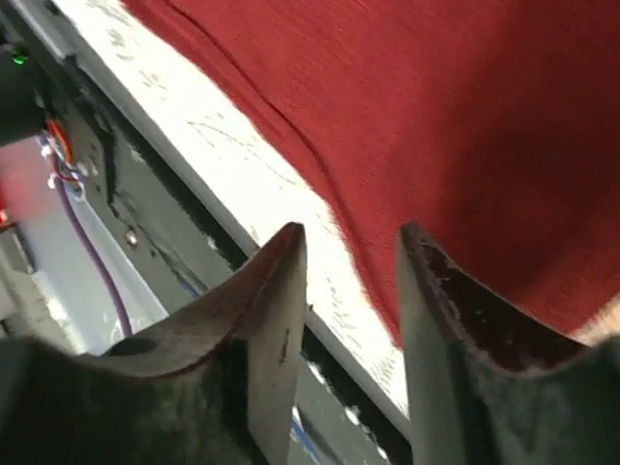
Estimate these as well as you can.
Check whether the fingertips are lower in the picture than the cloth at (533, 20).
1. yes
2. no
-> 1. yes
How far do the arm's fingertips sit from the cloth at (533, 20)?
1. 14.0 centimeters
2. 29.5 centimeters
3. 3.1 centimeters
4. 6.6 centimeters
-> 4. 6.6 centimeters
